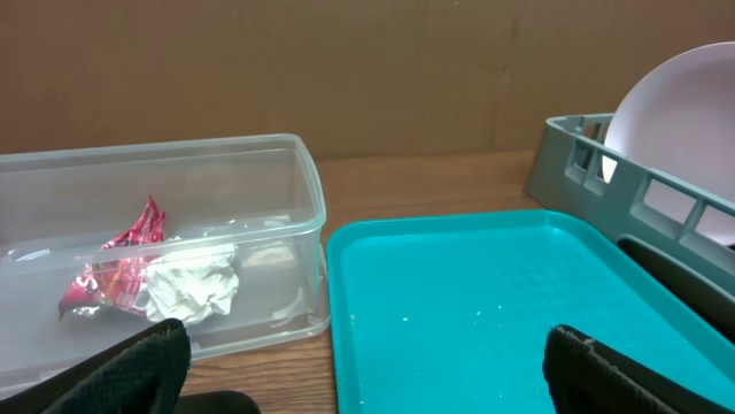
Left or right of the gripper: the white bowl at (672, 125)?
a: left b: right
b

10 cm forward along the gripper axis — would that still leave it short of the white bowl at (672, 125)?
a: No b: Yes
b

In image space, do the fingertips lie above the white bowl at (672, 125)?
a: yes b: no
b

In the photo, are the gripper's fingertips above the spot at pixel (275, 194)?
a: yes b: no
b

